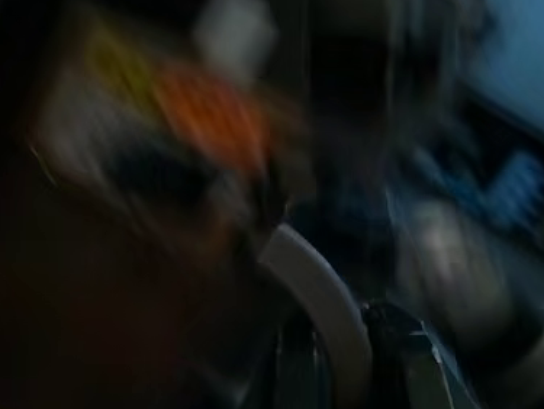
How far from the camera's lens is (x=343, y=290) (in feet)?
0.289

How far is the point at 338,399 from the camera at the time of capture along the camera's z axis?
8.2 centimetres

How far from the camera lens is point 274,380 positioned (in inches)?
3.10

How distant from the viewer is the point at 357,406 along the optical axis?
0.270 ft

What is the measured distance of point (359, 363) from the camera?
8.4 cm
